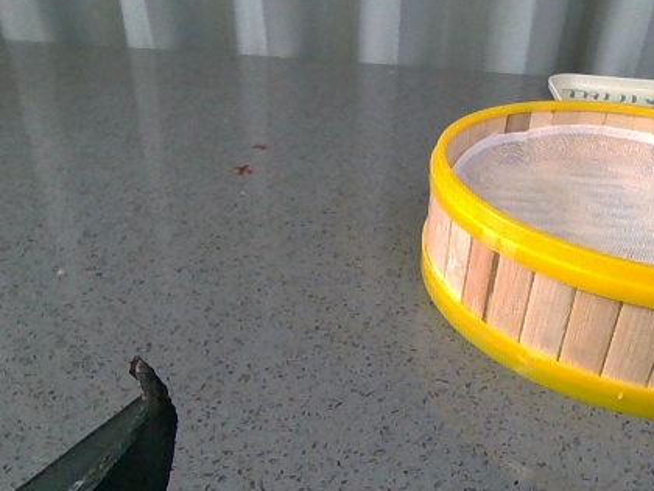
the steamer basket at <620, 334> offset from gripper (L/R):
right 8.6 centimetres
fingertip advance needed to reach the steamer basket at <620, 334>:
11.8 centimetres
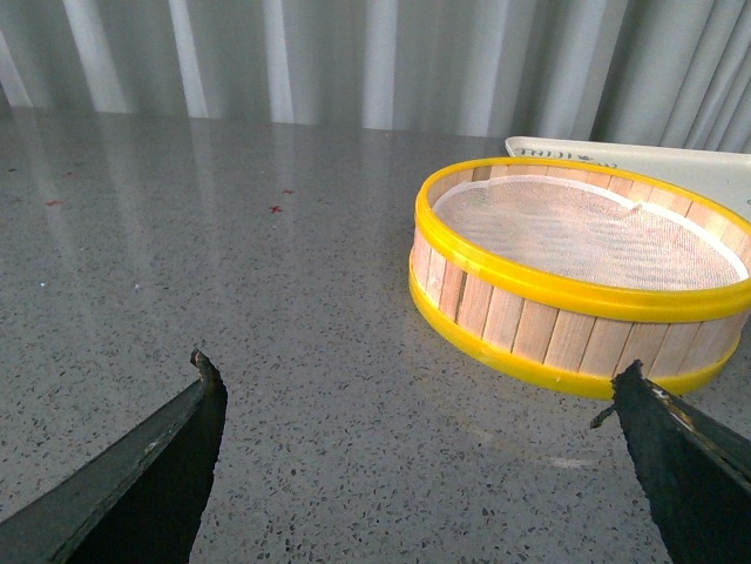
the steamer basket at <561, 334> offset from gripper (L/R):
right 8.7 centimetres
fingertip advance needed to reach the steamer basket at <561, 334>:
11.8 centimetres
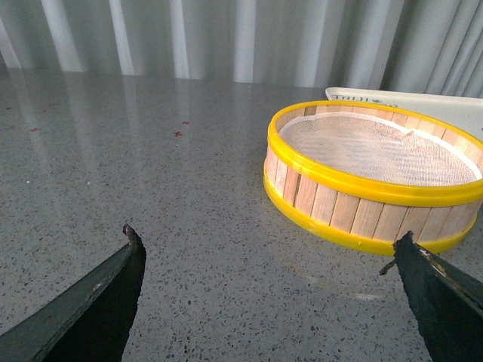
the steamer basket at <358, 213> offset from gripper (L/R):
right 8.5 centimetres
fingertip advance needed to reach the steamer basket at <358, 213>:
11.9 centimetres
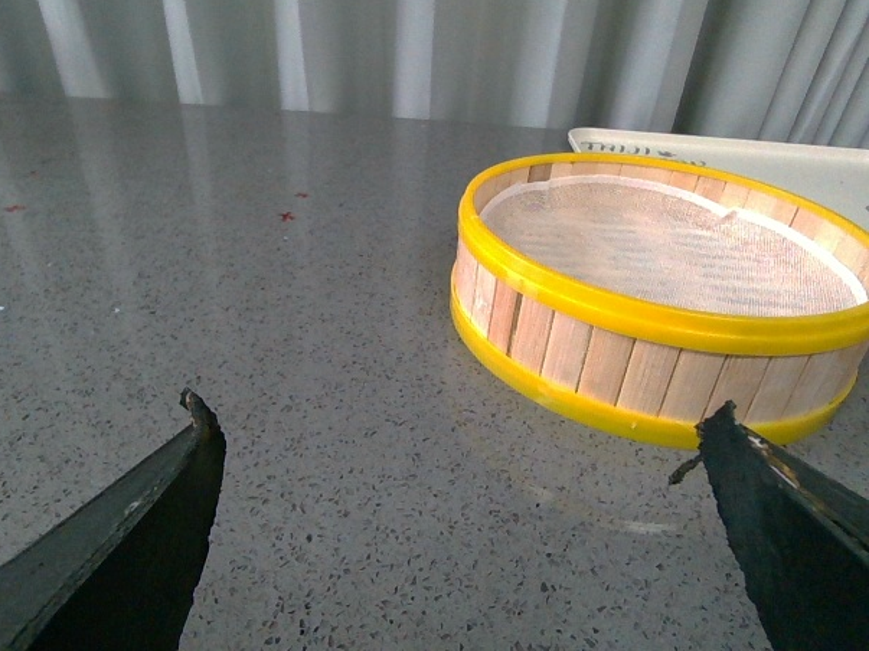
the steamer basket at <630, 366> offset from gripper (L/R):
right 8.5 centimetres
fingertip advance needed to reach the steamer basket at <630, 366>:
11.9 centimetres
